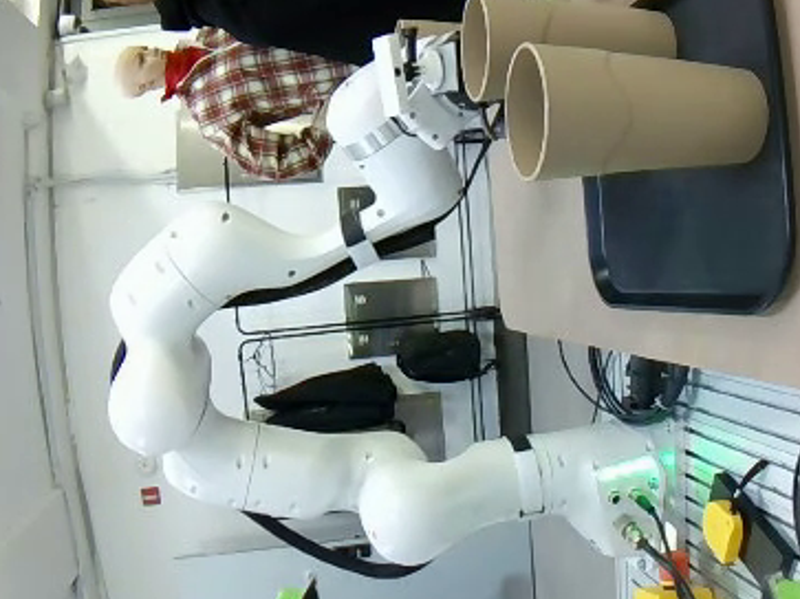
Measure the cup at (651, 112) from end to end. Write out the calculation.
Real span ≈ 17.2 cm
Edge pixels: (507, 112), (768, 112)
Apparent span = 768 - 507 = 261 px
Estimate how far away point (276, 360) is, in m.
4.212
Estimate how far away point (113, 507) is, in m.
4.095
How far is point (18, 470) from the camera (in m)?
3.255
